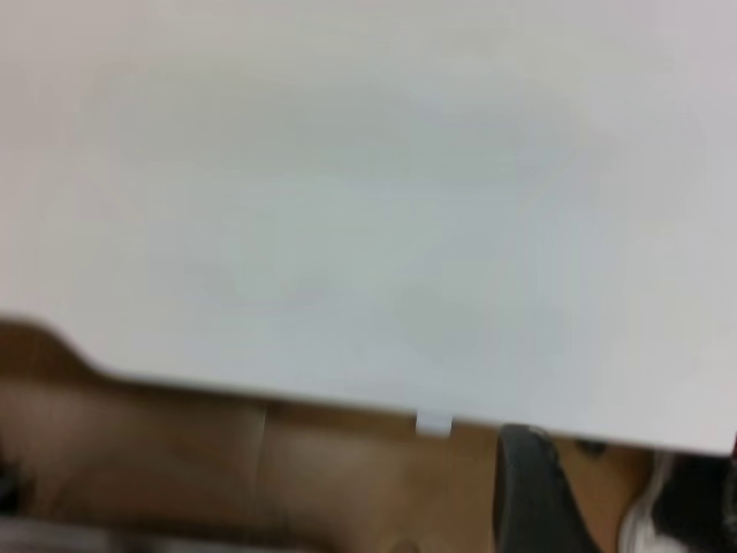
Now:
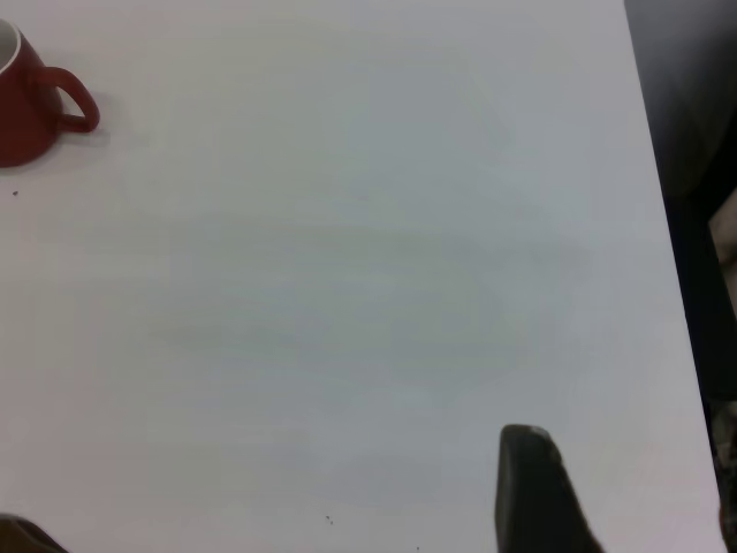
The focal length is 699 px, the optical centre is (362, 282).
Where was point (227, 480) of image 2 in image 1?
[253, 307]
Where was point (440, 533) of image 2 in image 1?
[469, 375]
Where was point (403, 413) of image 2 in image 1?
[441, 250]
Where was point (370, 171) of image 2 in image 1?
out of view
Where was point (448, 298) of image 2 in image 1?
[504, 123]
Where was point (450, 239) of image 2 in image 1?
[515, 49]
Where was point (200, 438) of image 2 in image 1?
[225, 261]
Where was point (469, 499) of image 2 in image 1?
[502, 343]
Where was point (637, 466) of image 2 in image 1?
[687, 321]
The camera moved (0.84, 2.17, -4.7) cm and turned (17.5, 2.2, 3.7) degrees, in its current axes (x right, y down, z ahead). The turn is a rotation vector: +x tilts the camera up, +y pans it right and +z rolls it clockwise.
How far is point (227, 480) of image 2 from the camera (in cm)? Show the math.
Match in image 1: (253, 307)
Lens distortion: small
Without the rotation = (253, 307) rotated by (-17.5, -2.2, -3.7) degrees = (227, 540)
Parallax in y = 540 − 480 = 60 px
Pixels from centre = 540 − 282 = 258 px
Depth = (focal length × move down − pixels from centre × move ahead) / parallax = (699 × 2.17 − 258 × (-4.7)) / 60 = (1516.83 − (-1212.6)) / 60 = 2729.43 / 60 = 45.5 cm
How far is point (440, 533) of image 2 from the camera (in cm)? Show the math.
Match in image 1: (469, 375)
Lens distortion: small
Without the rotation = (469, 375) rotated by (-17.5, -2.2, -3.7) degrees = (464, 601)
Parallax in y = 601 − 533 = 68 px
Pixels from centre = 601 − 282 = 319 px
Depth = (focal length × move down − pixels from centre × move ahead) / parallax = (699 × 2.17 − 319 × (-4.7)) / 68 = (1516.83 − (-1499.3)) / 68 = 3016.13 / 68 = 44.4 cm
